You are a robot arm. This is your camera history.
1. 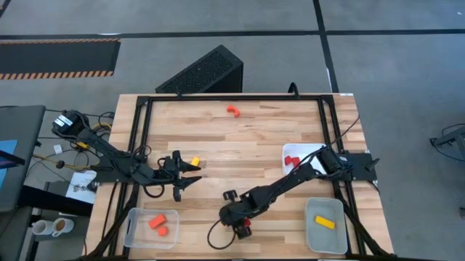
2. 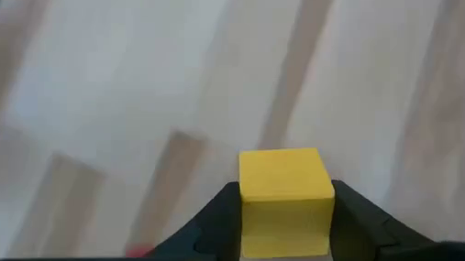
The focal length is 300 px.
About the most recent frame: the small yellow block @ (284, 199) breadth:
2.9 centimeters.
